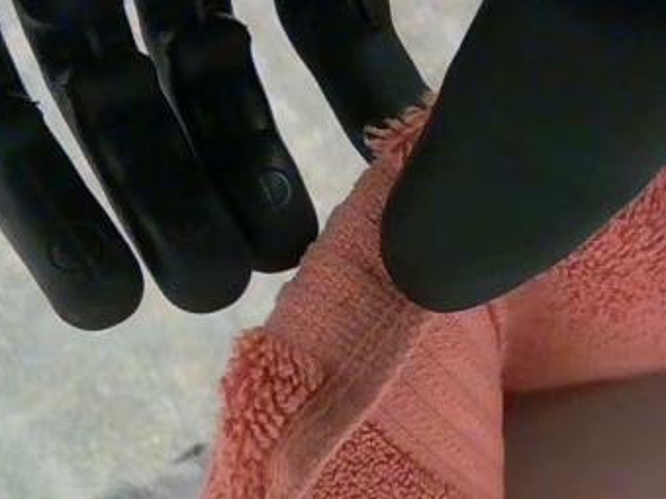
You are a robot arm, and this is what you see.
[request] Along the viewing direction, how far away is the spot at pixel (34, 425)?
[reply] 24 in
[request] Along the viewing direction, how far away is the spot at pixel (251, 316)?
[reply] 25 in
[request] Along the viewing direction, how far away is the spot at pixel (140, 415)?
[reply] 25 in
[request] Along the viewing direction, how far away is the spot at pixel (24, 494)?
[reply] 24 in
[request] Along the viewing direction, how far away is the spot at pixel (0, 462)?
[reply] 24 in
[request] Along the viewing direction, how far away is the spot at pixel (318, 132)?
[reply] 26 in
